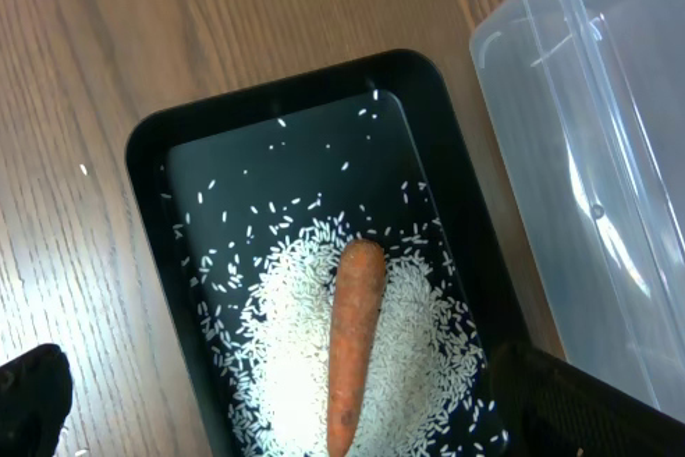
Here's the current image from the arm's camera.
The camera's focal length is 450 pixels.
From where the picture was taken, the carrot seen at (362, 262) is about 10 in away.
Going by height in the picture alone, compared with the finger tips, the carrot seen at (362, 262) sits higher.
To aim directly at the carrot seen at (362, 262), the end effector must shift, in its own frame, down.
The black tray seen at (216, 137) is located 8 in from the end effector's fingertips.
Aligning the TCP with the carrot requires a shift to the right.
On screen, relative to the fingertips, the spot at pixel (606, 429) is lower.
